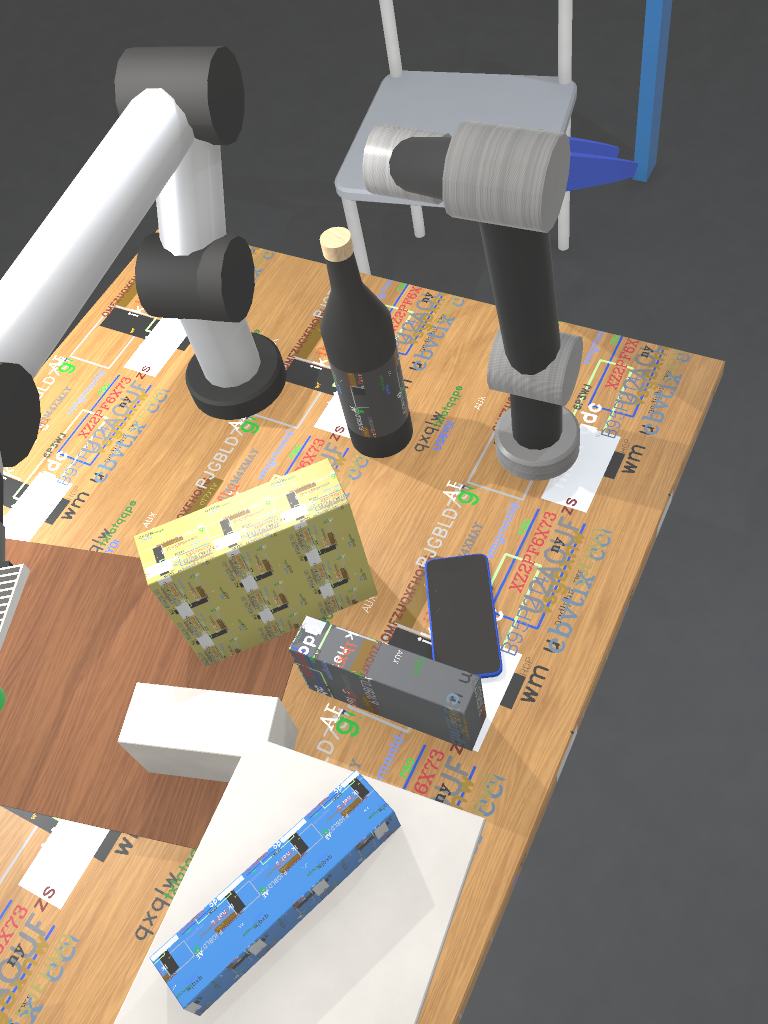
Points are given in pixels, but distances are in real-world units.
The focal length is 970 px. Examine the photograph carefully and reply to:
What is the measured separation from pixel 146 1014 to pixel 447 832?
0.241 m

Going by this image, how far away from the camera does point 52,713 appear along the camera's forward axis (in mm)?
1027

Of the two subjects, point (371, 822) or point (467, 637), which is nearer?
point (371, 822)

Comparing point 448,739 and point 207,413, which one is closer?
point 448,739

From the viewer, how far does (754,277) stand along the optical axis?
7.606 ft

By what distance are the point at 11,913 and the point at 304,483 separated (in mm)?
490

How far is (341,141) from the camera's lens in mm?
2849

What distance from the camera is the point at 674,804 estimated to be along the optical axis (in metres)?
1.674

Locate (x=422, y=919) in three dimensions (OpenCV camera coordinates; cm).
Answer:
(2.7, 28.4, 67.9)

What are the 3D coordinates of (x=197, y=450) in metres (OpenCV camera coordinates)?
(-0.230, -0.076, 1.201)

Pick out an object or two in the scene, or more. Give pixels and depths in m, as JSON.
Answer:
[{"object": "bottle", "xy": [363, 355], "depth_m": 1.008}]

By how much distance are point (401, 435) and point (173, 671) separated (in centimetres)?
37.0

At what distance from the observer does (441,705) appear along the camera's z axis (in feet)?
2.853

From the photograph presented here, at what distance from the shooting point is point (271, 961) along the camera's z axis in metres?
0.678

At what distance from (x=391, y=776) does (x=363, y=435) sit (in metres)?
0.391

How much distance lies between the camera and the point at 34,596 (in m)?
1.114

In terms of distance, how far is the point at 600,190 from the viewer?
2567 mm

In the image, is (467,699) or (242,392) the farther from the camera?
(242,392)
